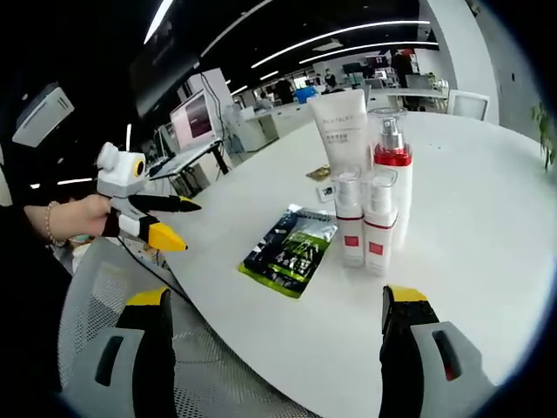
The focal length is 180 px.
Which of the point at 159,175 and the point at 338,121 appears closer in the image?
the point at 338,121

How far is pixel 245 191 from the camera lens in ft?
1.633

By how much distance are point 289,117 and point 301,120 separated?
22.4cm

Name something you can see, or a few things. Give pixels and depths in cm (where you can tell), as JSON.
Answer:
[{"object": "white tube", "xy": [341, 131], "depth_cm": 16.3}, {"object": "sachet", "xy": [291, 250], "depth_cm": 26.3}, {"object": "red-collared pump bottle", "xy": [392, 174], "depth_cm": 12.2}, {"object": "mesh chair", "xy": [96, 296]}]

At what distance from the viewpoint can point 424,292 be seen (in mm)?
136

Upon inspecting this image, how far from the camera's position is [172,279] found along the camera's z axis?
11.83 inches

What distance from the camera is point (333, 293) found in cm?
18.7

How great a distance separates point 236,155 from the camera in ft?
12.760

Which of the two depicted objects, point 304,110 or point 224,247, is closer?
point 224,247

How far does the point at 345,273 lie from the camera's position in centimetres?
20.3

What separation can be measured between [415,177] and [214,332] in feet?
1.444

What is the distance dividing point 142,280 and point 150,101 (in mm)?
870

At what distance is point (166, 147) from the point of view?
1.246 metres

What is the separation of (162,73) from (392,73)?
489.0 centimetres

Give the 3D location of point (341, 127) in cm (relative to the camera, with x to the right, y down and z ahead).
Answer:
(6.5, -8.1, 16.1)

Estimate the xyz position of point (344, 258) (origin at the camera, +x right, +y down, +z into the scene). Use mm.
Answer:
(81, 57, 201)

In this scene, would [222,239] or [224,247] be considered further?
[222,239]

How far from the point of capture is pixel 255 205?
1.361 feet
